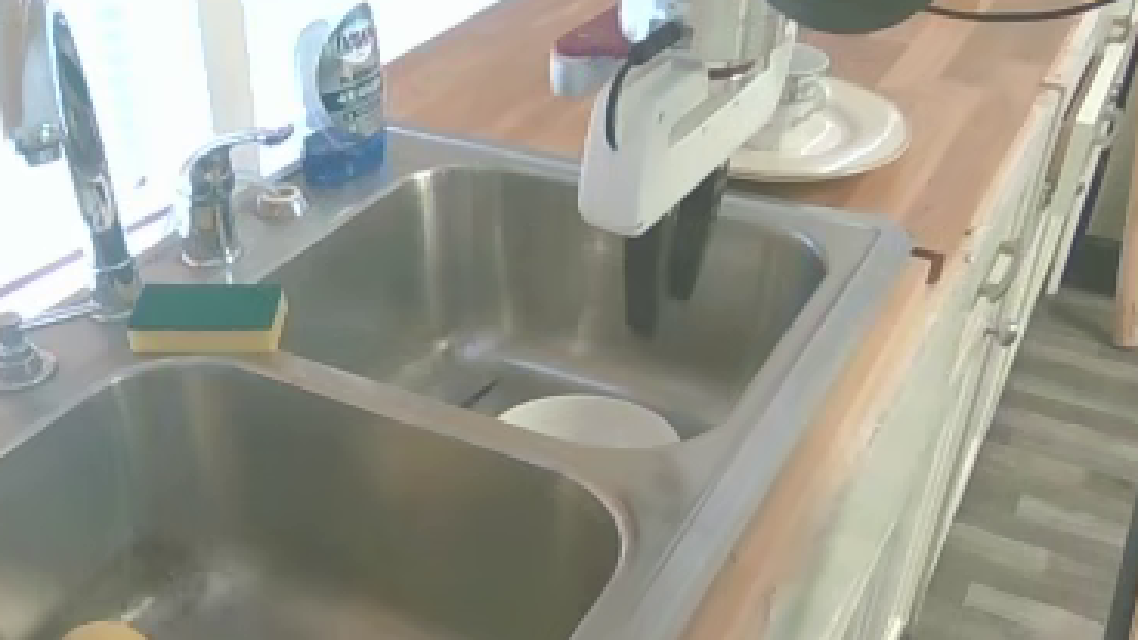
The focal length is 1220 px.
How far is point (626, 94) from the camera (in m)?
0.60
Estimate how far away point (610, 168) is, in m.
0.62
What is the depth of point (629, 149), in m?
0.61
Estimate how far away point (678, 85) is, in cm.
61.5
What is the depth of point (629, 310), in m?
0.73
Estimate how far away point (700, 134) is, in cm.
66.1
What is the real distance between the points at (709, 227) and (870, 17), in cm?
24.8
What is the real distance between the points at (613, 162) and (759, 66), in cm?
15.9
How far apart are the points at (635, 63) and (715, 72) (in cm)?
7.1
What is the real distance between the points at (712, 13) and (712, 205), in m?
0.15
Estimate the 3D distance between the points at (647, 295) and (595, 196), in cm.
10.6
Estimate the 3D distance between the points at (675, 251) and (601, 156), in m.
0.17
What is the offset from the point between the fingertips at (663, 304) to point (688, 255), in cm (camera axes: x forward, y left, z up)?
0.5, -1.6, 3.1
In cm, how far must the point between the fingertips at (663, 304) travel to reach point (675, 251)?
3.6
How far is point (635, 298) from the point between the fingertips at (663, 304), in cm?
4.3
